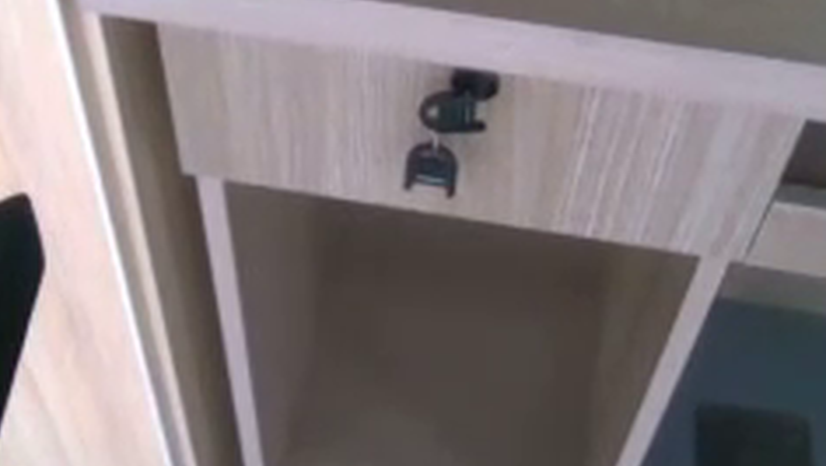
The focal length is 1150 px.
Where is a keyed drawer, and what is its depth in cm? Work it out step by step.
Location: (610, 166)
Endpoints: (174, 98), (762, 189)
Apparent size = sqrt((762 - 174)^2 + (189 - 98)^2) = 595 px
True size ≈ 28.3 cm
Depth = focal length * true size / apparent size = 1150 * 28.3 / 595 = 54.7 cm
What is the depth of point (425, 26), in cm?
47.1
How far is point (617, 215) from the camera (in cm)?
56.4
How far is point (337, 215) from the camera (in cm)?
108.6
